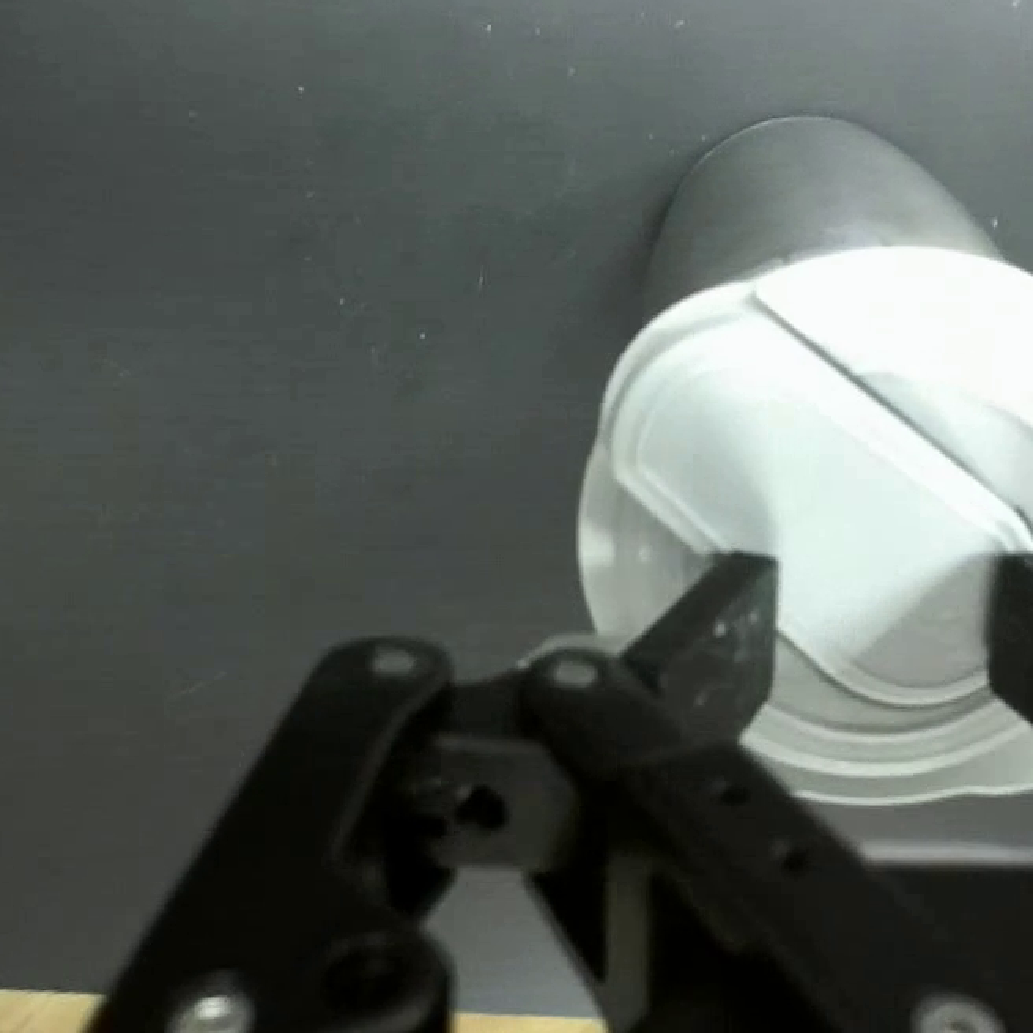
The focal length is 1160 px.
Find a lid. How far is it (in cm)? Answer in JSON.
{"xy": [888, 421], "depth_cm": 15.9}
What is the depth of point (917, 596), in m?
0.165
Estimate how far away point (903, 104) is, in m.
0.371
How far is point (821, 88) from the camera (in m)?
0.371
